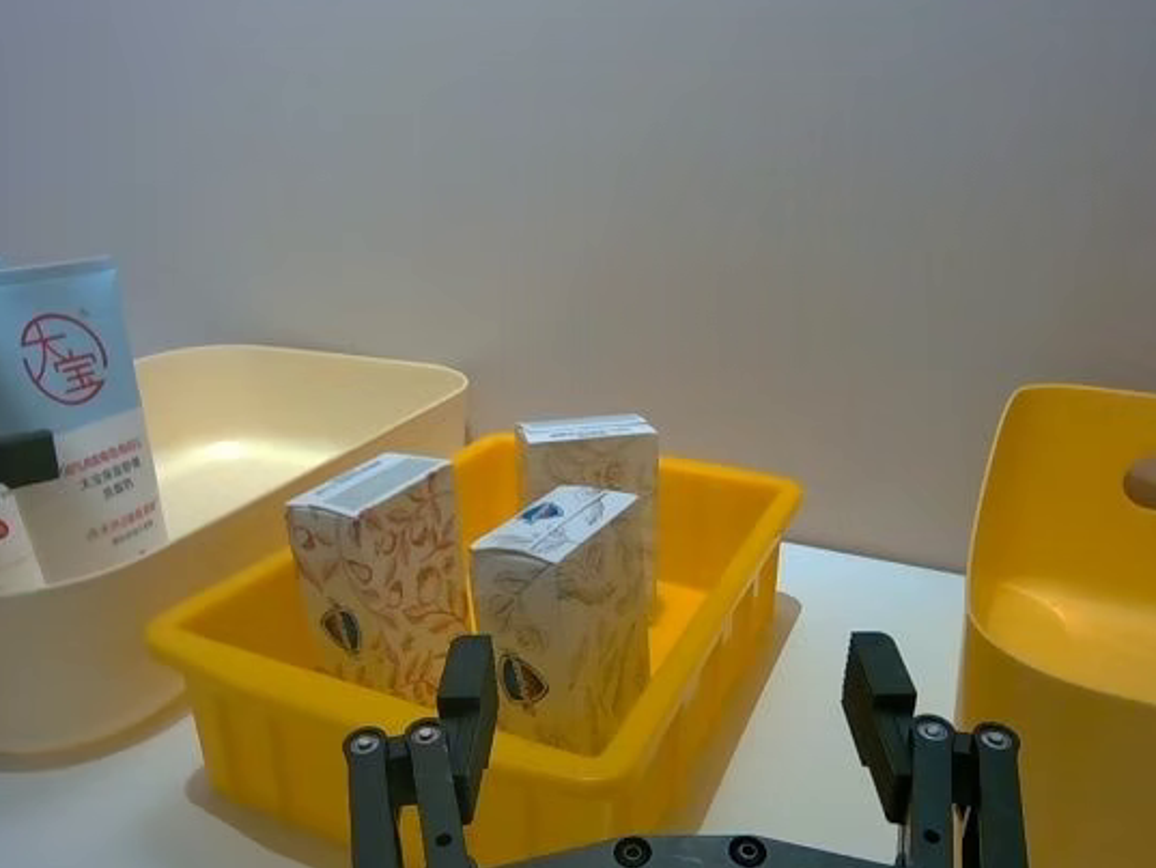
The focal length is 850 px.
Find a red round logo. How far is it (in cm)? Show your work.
Pixel: (65, 358)
Edges: (36, 385), (90, 330)
Apparent size = sqrt((90 - 36)**2 + (385 - 330)**2) = 77 px
Actual size ~ 3.2 cm
Distance = focal length * actual size / apparent size = 850 * 3.2 / 77 = 35.3 cm
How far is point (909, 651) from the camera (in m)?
0.417
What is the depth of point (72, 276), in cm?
35.0
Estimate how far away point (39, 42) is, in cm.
62.4
